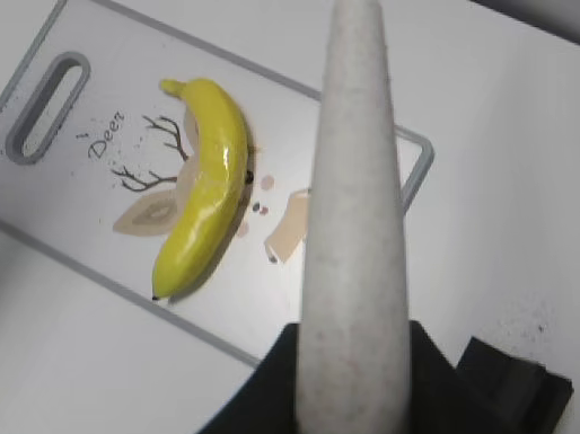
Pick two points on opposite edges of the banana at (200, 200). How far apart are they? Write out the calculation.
Actual size ≈ 15.4 cm
Edges: (197, 277), (205, 79)
Size in the image = √((205 − 197)² + (277 − 79)²) = 198 px
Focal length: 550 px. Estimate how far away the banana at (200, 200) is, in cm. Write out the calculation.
Distance = focal length × actual size / size in the image = 550 × 15.4 / 198 = 42.8 cm
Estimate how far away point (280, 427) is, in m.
0.079
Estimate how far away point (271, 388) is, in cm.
9.1
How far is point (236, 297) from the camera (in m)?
0.432
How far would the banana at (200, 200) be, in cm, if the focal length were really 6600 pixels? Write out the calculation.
Distance = focal length × actual size / size in the image = 6600 × 15.4 / 198 = 513.3 cm
